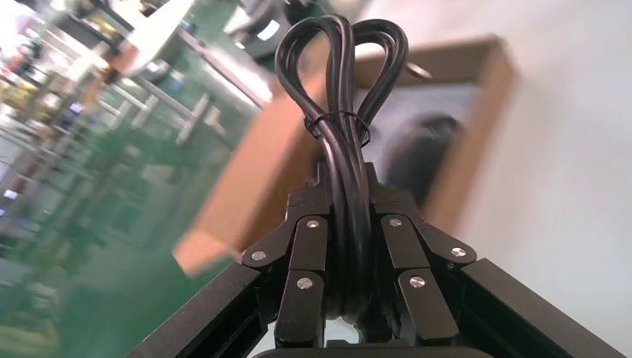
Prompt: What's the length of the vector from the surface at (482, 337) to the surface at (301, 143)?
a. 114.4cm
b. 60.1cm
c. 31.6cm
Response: c

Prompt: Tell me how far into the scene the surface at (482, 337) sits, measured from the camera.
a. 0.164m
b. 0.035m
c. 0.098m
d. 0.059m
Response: c

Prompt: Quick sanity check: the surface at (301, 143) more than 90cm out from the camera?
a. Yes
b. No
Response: b

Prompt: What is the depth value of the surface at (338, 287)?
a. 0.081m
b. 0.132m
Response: b

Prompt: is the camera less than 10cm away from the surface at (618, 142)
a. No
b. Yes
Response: a

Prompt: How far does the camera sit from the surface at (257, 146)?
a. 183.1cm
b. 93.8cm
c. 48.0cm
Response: c

